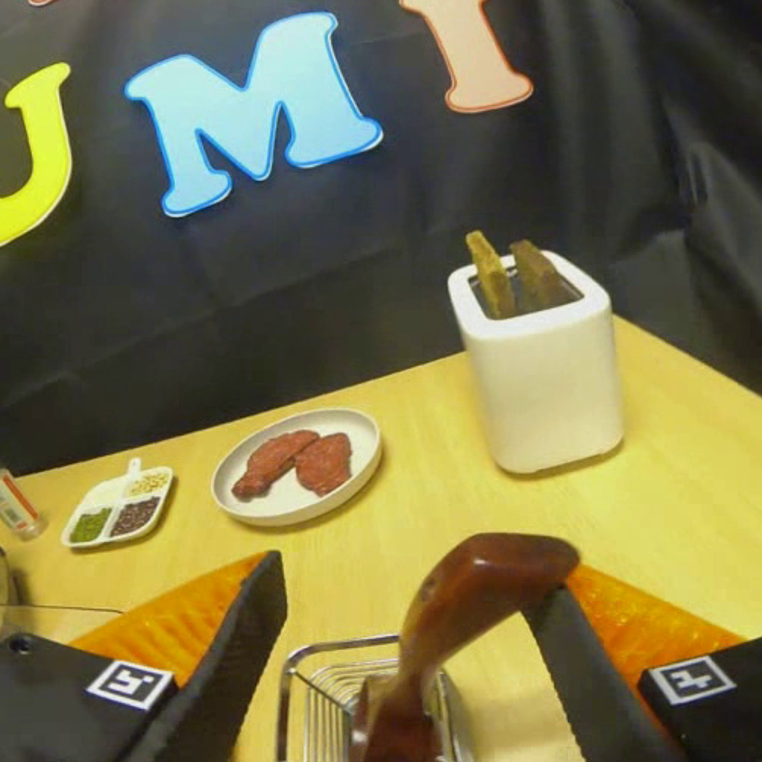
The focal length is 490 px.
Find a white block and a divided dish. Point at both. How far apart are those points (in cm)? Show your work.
White block: pixel (539, 365), depth ≈ 35.5 cm
Divided dish: pixel (117, 506), depth ≈ 52.8 cm
Gap across the image ≈ 51.7 cm
Depth gap = 52.8 - 35.5 = 17.3 cm
Distance = √(gap across the image² + depth gap²) = √(51.7² + 17.3²) = 54.5 cm
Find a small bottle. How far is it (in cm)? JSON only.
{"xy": [0, 501], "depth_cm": 46.8}
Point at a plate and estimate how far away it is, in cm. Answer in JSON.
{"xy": [296, 468], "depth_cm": 51.4}
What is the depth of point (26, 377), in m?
0.711
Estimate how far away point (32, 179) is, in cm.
59.9
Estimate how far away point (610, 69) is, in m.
0.712
